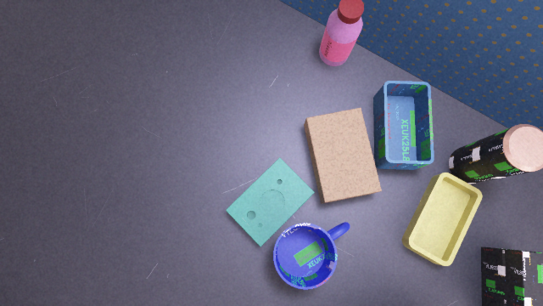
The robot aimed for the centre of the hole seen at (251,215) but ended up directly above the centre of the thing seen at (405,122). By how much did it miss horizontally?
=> 24.0 centimeters
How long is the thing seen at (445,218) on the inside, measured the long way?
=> 10.2 centimeters
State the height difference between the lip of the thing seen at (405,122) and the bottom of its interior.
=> 4.8 centimeters
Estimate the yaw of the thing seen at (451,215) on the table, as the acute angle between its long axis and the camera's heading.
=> 26 deg
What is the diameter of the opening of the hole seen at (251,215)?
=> 1.2 centimeters
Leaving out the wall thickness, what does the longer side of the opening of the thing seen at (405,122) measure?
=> 10.4 centimeters
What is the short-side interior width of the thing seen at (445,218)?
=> 5.1 centimeters
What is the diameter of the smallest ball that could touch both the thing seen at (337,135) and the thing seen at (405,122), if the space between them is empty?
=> 1.1 centimeters
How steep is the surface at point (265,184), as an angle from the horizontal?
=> 0 deg
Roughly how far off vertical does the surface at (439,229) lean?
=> 90 deg
